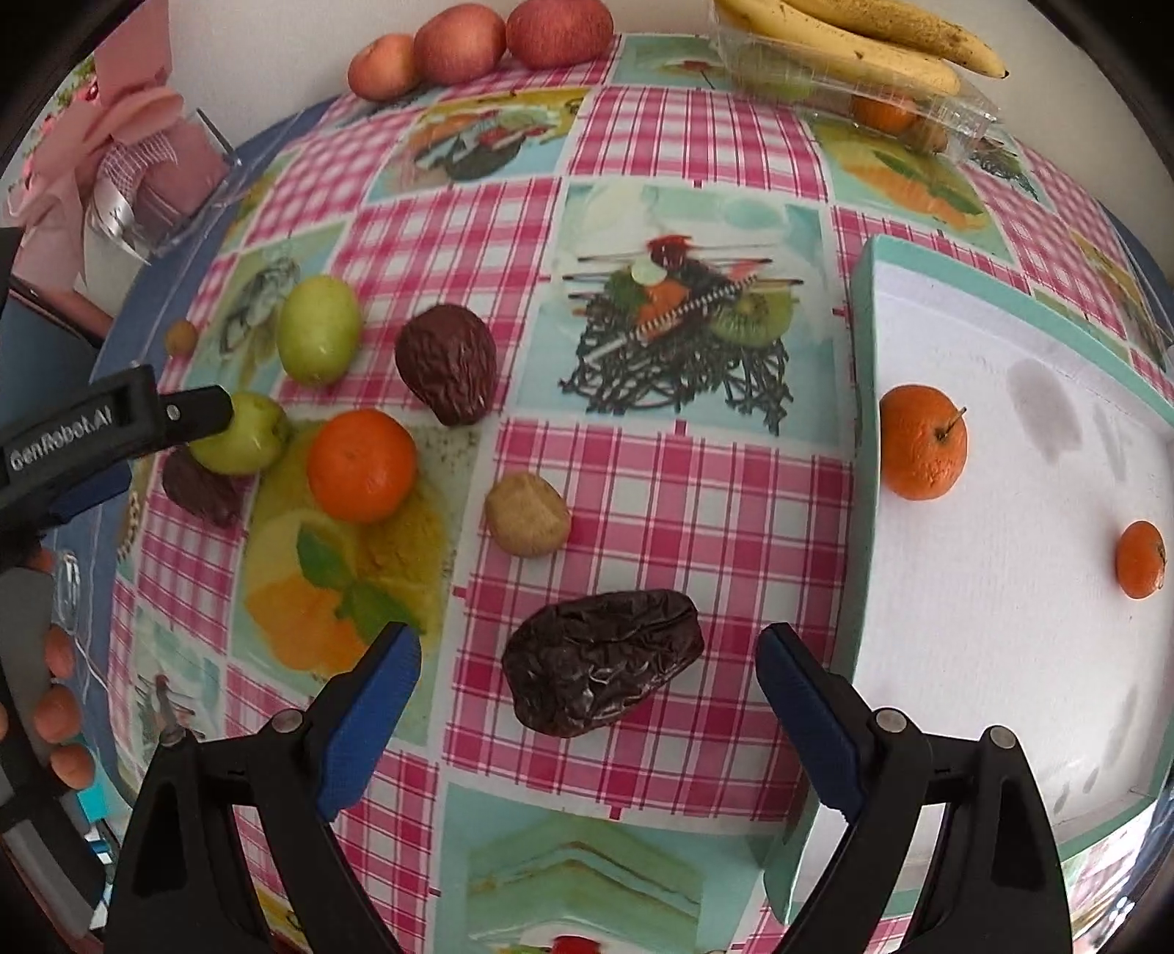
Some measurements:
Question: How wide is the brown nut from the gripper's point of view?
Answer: approx. 2.7 centimetres

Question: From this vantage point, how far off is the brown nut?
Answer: approx. 12.4 centimetres

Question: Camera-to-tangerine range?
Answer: approx. 12.7 centimetres

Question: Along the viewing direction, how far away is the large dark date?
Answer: approx. 10.6 centimetres

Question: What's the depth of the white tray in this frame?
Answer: approx. 11.5 centimetres

